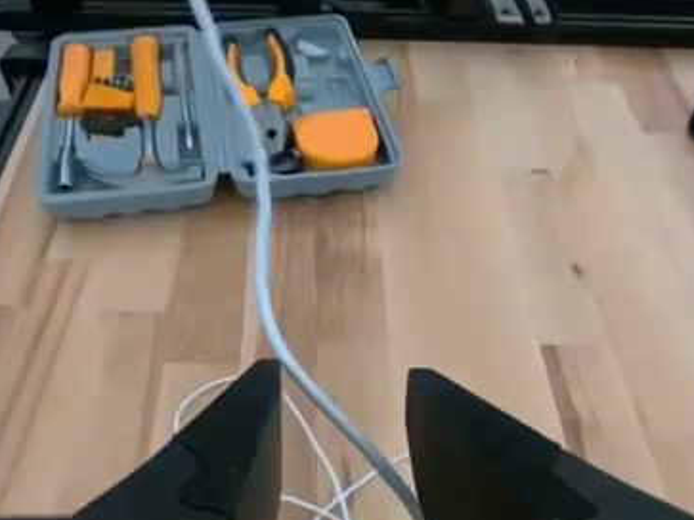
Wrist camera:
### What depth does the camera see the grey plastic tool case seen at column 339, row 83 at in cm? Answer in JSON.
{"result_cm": 49}

